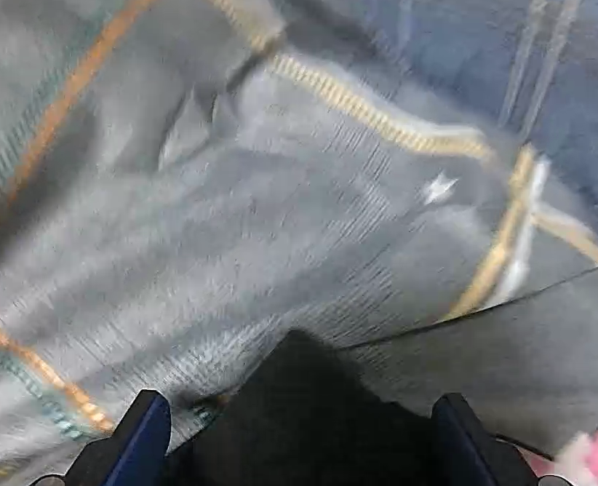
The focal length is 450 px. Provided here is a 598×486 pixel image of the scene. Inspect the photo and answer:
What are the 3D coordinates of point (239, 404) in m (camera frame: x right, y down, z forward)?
(-0.019, 0.052, 0.137)

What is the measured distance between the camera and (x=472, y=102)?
0.238m

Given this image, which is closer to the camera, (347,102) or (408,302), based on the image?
(408,302)

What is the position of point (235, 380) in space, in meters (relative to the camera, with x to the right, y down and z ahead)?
(-0.021, 0.044, 0.139)

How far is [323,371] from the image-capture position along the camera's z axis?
0.463ft

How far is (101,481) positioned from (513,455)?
0.083m

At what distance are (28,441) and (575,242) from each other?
0.252 m

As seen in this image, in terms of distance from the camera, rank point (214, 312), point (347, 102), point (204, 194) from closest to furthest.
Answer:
1. point (214, 312)
2. point (204, 194)
3. point (347, 102)

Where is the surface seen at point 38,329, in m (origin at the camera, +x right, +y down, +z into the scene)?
(-0.097, 0.030, 0.144)

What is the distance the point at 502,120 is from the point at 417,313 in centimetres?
14.2

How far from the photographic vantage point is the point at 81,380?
129mm

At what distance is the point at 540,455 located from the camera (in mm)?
146

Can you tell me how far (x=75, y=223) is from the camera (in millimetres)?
173

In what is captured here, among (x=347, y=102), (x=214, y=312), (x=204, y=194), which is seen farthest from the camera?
(x=347, y=102)

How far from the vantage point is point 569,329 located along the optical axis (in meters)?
0.179

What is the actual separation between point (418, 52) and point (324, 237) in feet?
0.470

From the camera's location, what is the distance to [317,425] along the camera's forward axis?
0.130 metres

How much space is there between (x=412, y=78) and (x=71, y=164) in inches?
7.64

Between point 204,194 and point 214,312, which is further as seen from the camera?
point 204,194

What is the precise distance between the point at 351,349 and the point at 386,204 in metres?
0.066

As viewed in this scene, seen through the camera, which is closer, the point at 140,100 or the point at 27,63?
the point at 27,63

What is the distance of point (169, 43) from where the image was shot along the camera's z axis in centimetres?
18.3

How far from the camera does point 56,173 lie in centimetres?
17.5
